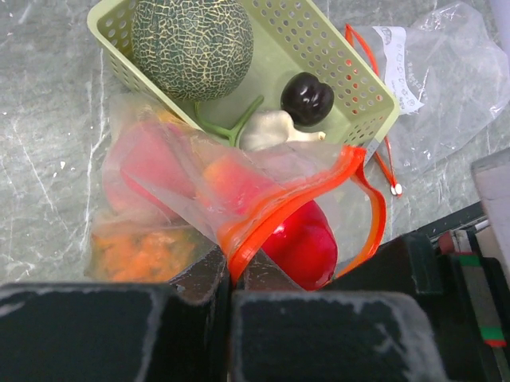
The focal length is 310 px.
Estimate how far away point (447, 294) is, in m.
0.10
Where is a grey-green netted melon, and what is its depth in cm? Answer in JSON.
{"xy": [192, 44], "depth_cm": 26.4}
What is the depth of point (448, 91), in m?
0.49
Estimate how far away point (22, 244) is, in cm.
30.4
